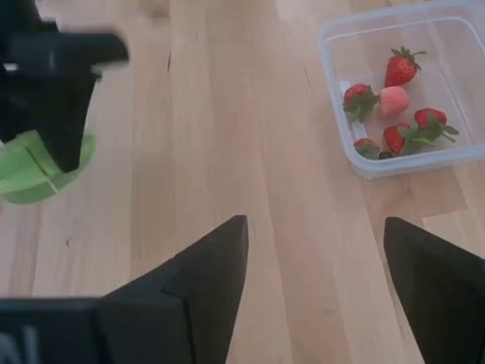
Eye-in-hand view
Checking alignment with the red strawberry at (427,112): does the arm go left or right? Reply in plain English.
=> Looks like right.
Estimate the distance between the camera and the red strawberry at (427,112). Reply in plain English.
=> Estimated at 31.5 cm.
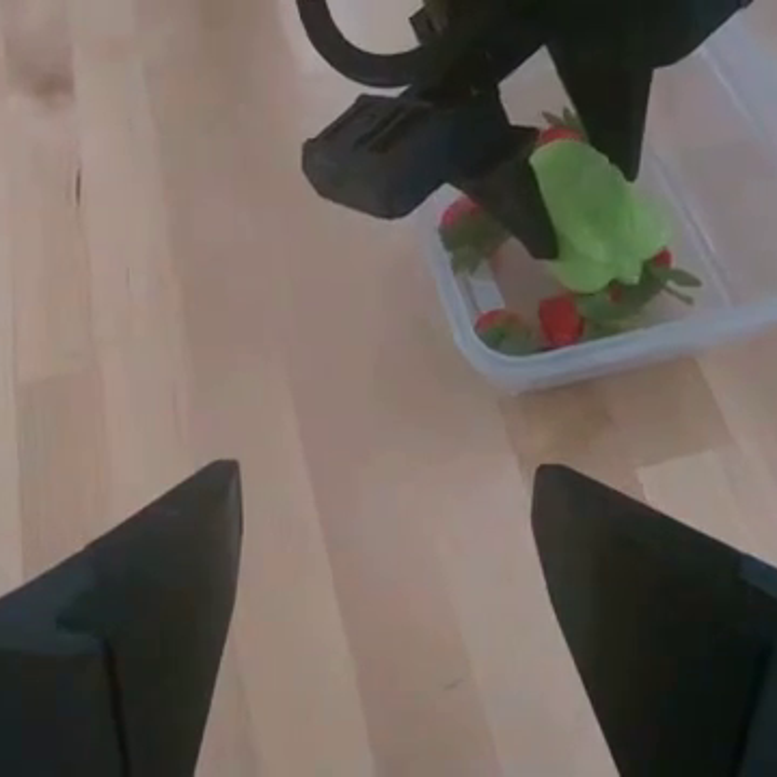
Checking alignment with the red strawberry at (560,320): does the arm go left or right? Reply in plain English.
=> Looks like right.
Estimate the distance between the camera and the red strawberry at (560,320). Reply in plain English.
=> Estimated at 31.9 cm.
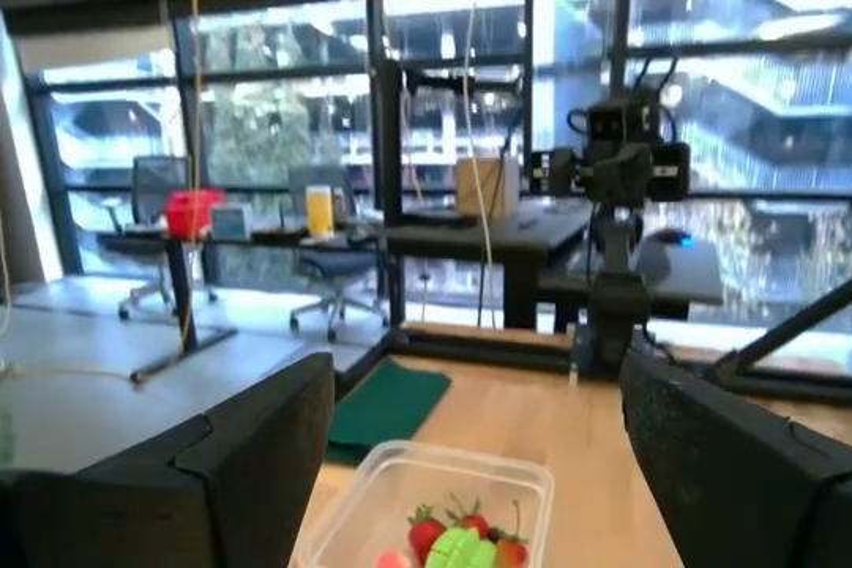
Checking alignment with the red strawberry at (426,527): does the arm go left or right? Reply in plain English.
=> Looks like left.
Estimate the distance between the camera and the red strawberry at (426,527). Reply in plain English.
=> Estimated at 44.2 cm.
